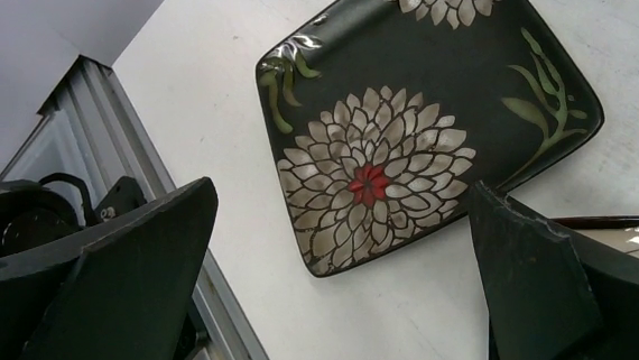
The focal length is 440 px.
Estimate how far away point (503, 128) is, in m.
0.256
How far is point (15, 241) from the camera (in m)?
0.274
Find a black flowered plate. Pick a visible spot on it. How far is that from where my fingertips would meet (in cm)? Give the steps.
Where the fingertips would meet: at (340, 192), depth ≈ 14.9 cm
Black flowered plate: at (429, 85), depth ≈ 29.3 cm
Forward = object depth − fingertip depth = 29.3 − 14.9 = 14.4 cm
Right of the fingertips ≈ 5.3 cm
Down from the fingertips ≈ -5.5 cm
Total distance = √(forward² + right² + down²) = √(14.4² + 5.3² + (-5.5)²) = 16.3 cm
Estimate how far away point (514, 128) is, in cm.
25.2
